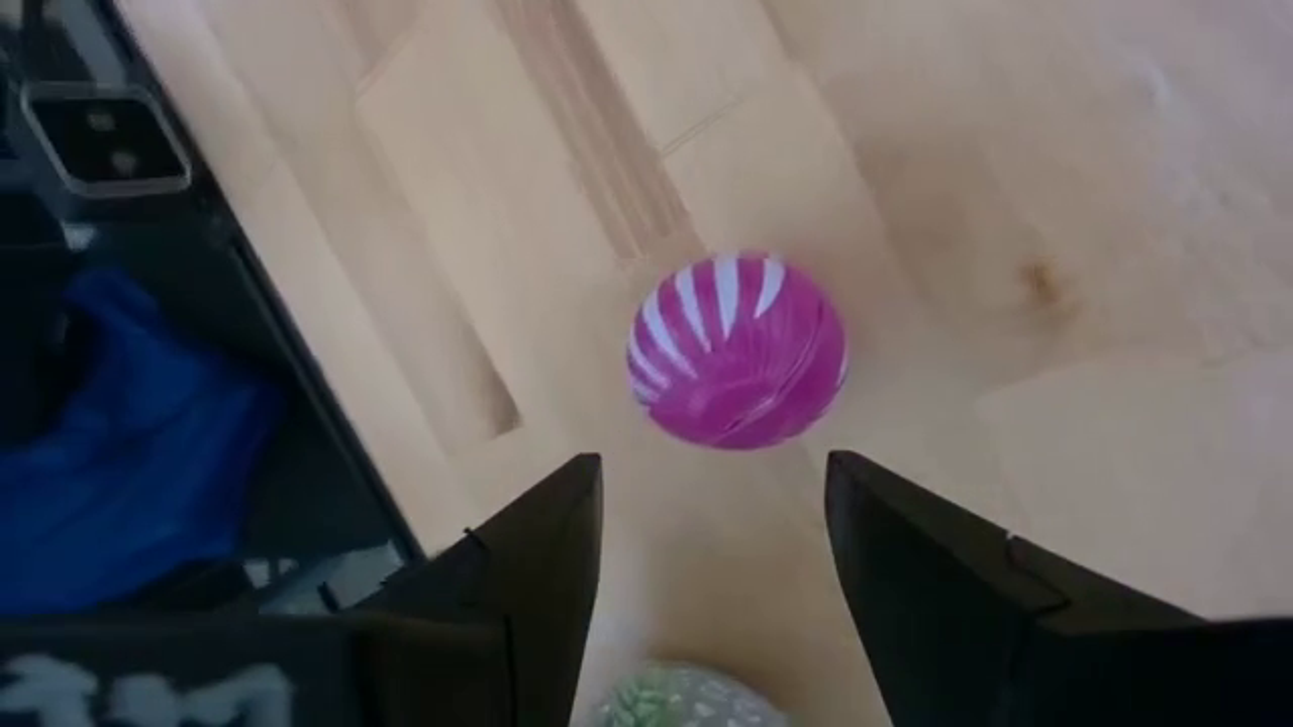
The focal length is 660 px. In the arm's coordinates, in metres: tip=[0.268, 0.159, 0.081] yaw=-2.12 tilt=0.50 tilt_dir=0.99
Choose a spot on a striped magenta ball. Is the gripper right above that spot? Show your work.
Striped magenta ball: at (738, 350)
Where the gripper would land: (794, 390)
Gap right in the image: about -0.012 m
Gap up in the image: about 0.009 m
Image right, in the arm's axes = (cos(yaw), sin(yaw)) = (cos(-2.12), sin(-2.12)) = (-0.522, -0.853)
Image up, in the arm's axes = (-sin(yaw), cos(yaw)) = (0.853, -0.522)
Move = gap right * image right + gap up * image up = -0.012 * (-0.522, -0.853) + 0.009 * (0.853, -0.522) = (0.014, 0.006) m
Target = tip + move = (0.268, 0.159) + (0.014, 0.006) = (0.282, 0.165) m
Length of the move = sqrt(0.014^2 + 0.006^2) = 0.015 m
Lined up (within 0.02 m)? 0.015 < 0.02, so yes
